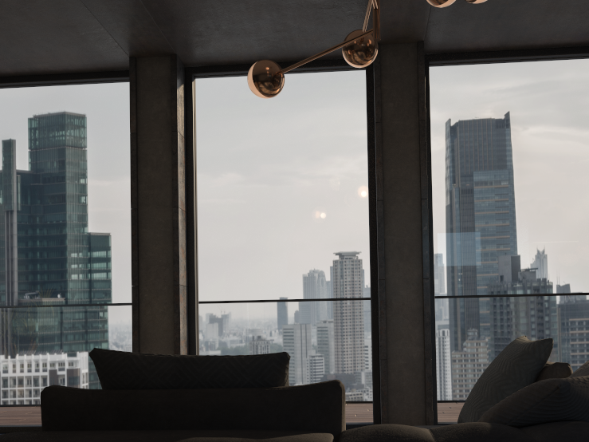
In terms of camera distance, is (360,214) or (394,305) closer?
(394,305)

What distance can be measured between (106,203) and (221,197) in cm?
96

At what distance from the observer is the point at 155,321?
5.44 meters

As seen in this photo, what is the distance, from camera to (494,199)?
559cm

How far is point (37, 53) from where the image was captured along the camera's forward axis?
18.6ft

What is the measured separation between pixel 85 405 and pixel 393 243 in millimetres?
3846

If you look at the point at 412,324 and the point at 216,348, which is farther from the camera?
the point at 216,348

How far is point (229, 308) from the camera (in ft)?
18.6

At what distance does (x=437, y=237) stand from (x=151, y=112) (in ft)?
8.09

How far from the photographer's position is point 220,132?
5.90 m

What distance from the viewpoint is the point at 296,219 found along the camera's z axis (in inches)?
225

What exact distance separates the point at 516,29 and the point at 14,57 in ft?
12.6

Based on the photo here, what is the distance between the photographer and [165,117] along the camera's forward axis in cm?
568

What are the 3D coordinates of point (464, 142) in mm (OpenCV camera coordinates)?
(1346, -615, 5682)

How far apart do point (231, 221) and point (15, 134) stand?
6.53ft

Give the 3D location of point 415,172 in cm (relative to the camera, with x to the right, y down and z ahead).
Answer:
(92, -36, 541)

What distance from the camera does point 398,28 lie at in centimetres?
531

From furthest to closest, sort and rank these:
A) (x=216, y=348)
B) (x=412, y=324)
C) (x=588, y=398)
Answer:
(x=216, y=348), (x=412, y=324), (x=588, y=398)

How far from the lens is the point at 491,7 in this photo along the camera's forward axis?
197 inches

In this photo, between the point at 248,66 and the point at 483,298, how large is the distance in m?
2.65

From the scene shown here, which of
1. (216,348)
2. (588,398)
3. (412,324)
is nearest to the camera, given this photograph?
(588,398)

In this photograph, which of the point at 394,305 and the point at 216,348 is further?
the point at 216,348

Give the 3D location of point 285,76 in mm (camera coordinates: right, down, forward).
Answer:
(-70, -1156, 5915)
